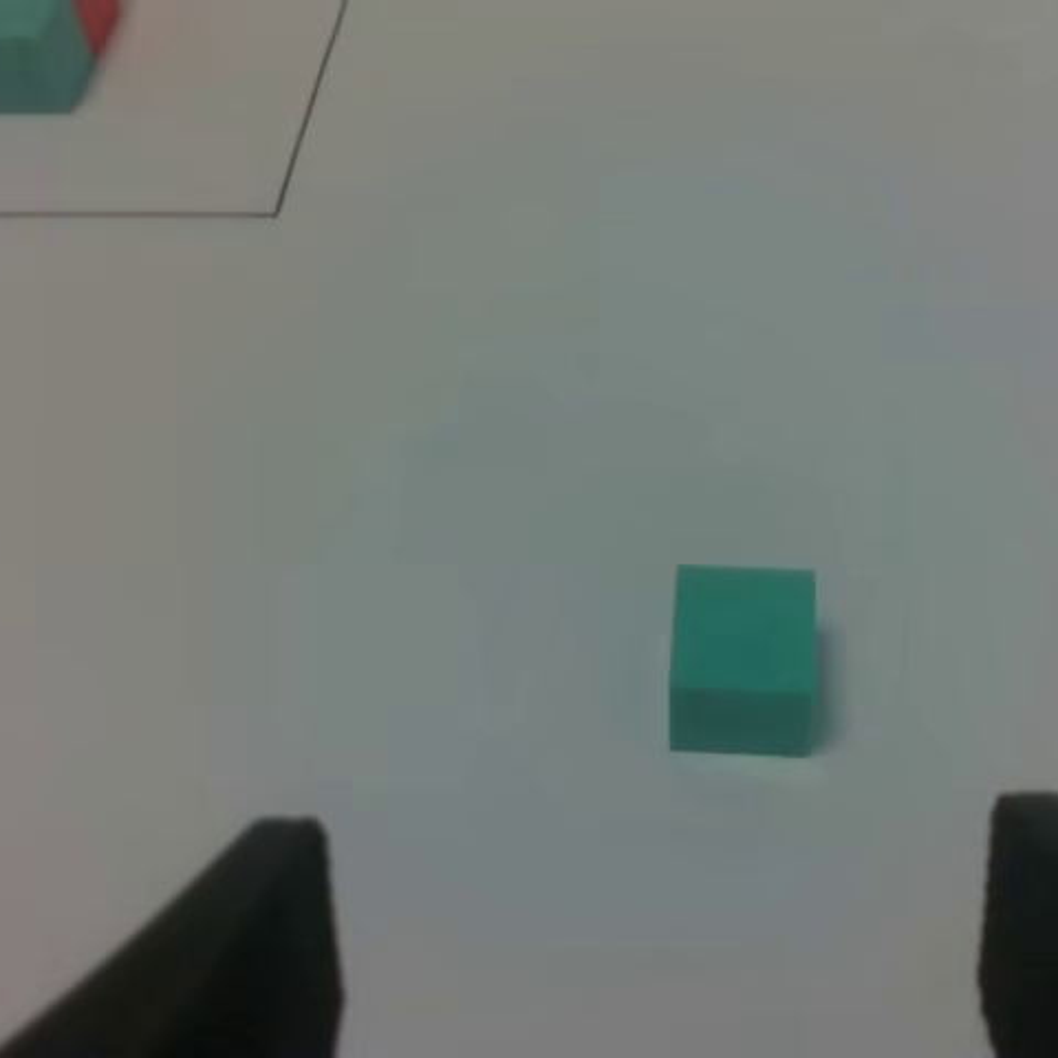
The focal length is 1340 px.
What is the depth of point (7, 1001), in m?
0.35
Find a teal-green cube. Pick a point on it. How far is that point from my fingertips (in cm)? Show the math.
Where the fingertips would meet: at (631, 865), depth ≈ 12.0 cm
Teal-green cube: at (743, 664), depth ≈ 36.8 cm
Forward = object depth - fingertip depth = 36.8 - 12.0 = 24.8 cm
Right of the fingertips ≈ 3.6 cm
Down from the fingertips ≈ 0.7 cm
Total distance = √(forward² + right² + down²) = √(24.8² + 3.6² + 0.7²) = 25.1 cm
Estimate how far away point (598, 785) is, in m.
0.39
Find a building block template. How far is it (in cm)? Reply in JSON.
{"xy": [27, 49], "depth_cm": 56.0}
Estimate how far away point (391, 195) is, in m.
0.55
